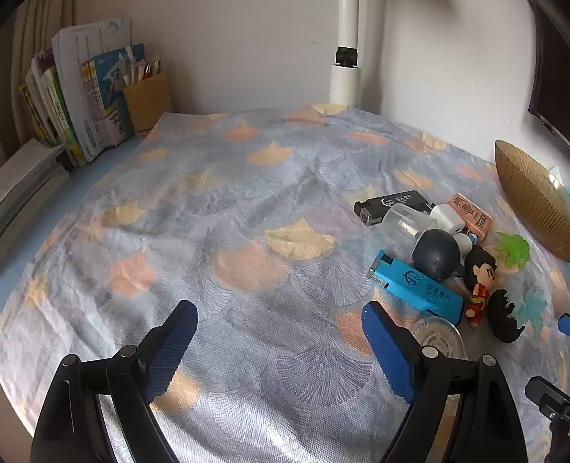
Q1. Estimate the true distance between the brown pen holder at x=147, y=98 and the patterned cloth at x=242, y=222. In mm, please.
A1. 368mm.

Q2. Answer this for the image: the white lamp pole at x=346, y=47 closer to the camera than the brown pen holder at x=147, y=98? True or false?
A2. True.

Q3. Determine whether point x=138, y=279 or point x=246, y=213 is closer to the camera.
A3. Point x=138, y=279.

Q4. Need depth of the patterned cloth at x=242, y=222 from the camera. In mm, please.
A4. 197mm.

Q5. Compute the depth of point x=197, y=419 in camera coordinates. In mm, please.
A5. 88mm.

